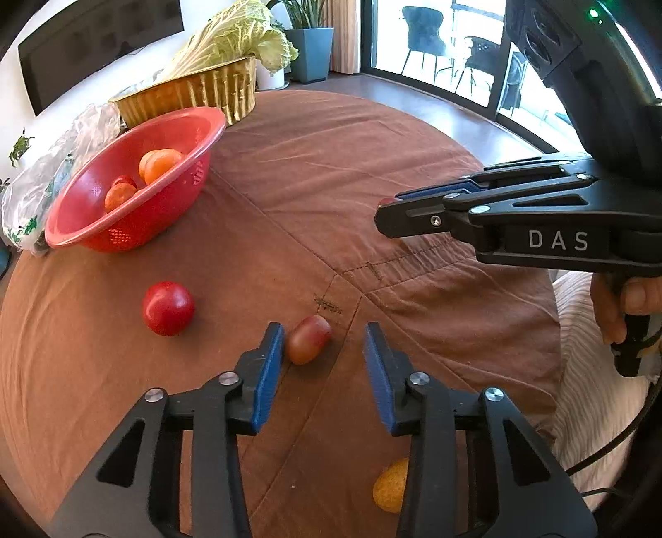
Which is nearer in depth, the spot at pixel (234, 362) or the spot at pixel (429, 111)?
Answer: spot at pixel (234, 362)
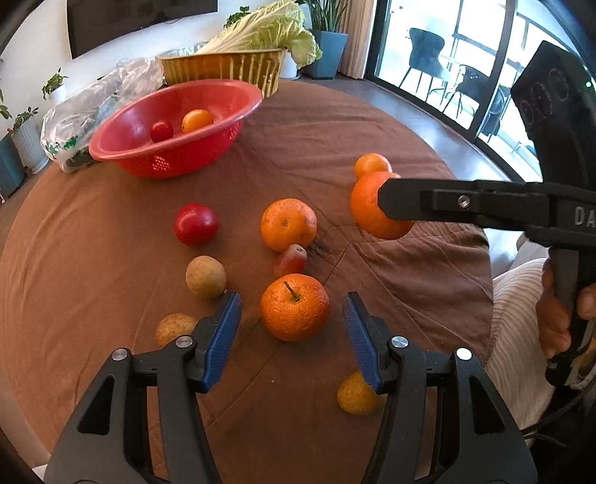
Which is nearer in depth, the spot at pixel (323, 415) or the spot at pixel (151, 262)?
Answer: spot at pixel (323, 415)
